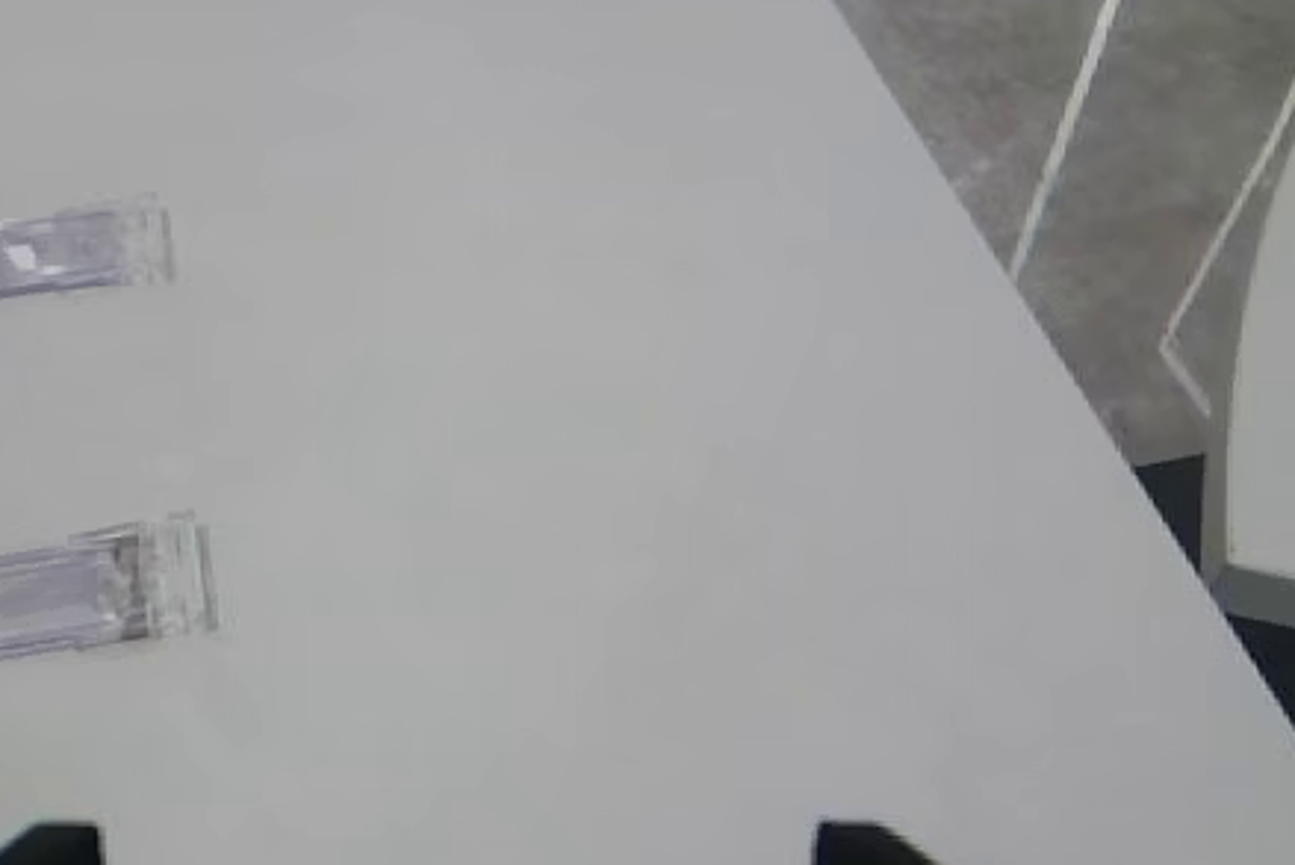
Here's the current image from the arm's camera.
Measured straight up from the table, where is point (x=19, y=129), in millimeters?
0
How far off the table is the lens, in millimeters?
320
